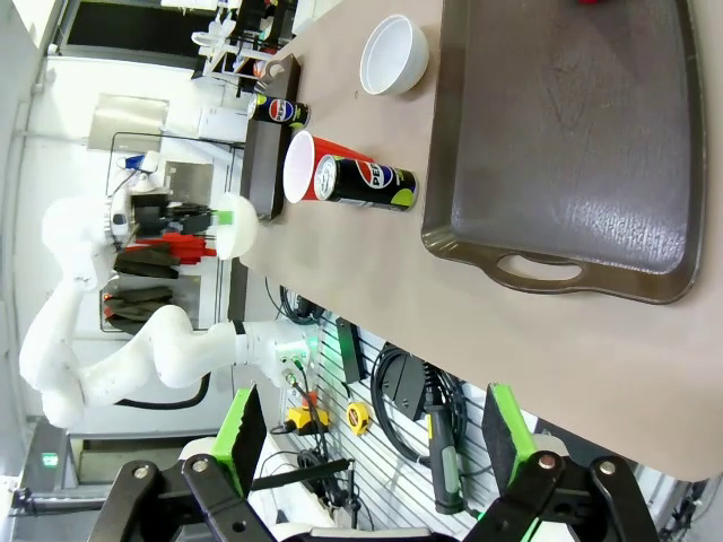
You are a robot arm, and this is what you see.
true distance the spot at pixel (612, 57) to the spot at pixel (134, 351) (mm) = 1012
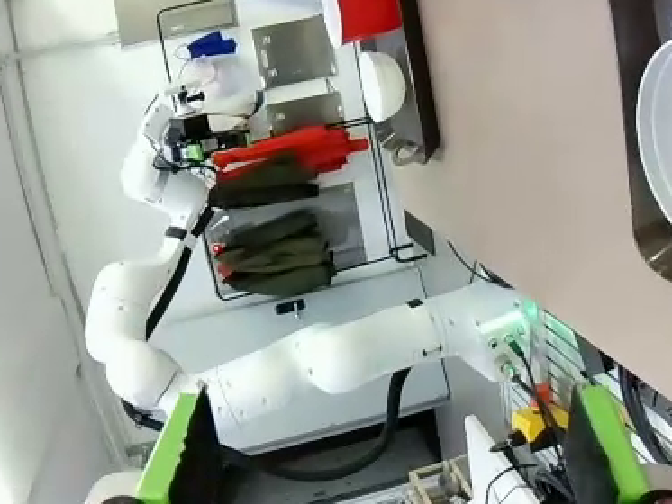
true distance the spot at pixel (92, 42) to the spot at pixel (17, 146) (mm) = 862
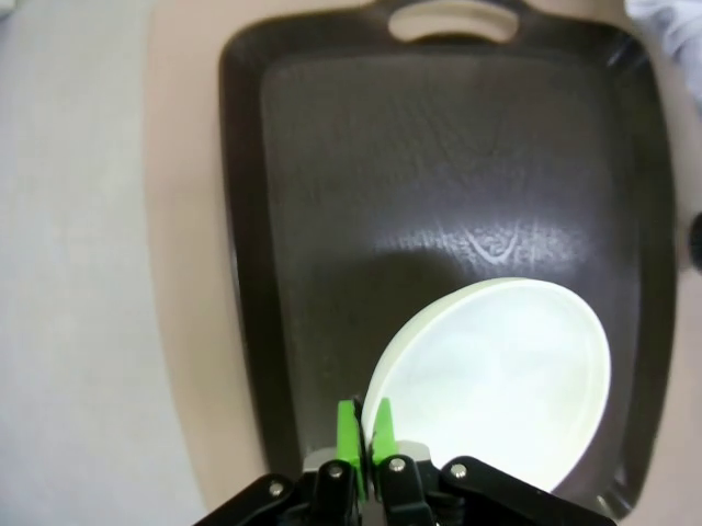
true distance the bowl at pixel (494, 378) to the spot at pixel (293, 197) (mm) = 147
